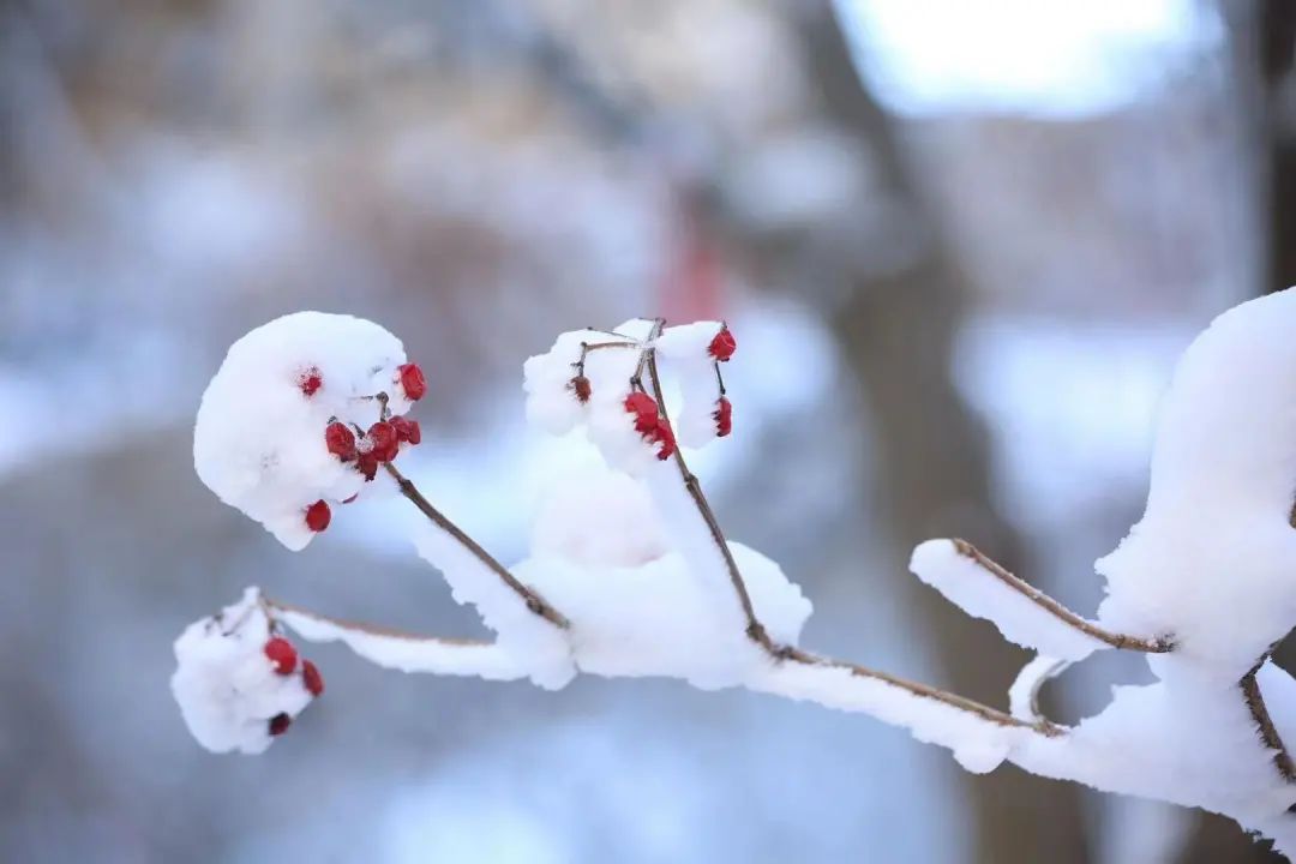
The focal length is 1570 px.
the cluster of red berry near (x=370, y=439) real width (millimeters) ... 30
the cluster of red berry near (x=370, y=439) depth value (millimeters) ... 399
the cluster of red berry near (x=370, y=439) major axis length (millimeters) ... 50
